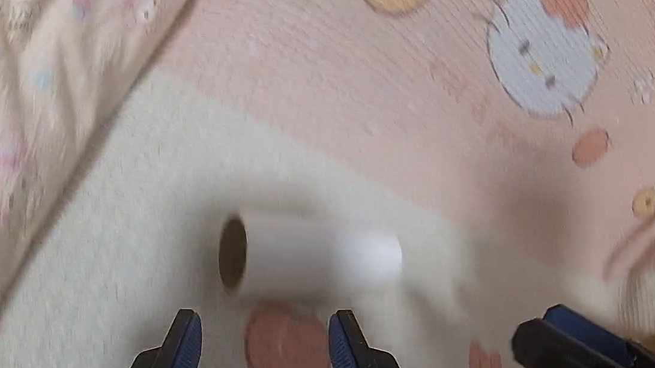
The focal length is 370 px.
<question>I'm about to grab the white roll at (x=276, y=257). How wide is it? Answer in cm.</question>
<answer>That'd be about 4.2 cm.</answer>
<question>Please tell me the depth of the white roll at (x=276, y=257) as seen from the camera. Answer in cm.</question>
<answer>I'd estimate 17.5 cm.</answer>
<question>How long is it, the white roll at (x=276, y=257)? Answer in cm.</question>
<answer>around 10.6 cm</answer>
